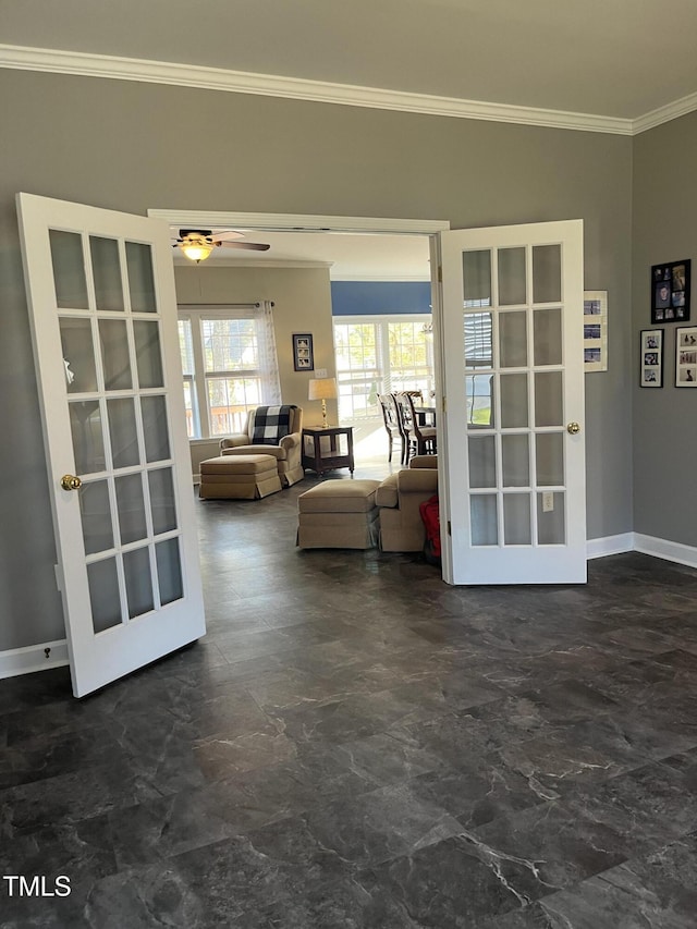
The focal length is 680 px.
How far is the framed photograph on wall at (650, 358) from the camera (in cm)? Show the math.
Opposite edges: (652, 328), (652, 388)
Real size ≈ 38.7 cm
Size in pixels = 388 - 328 = 60 px
Depth = focal length × real size / size in pixels = 680 × 38.7 / 60 = 438.6 cm
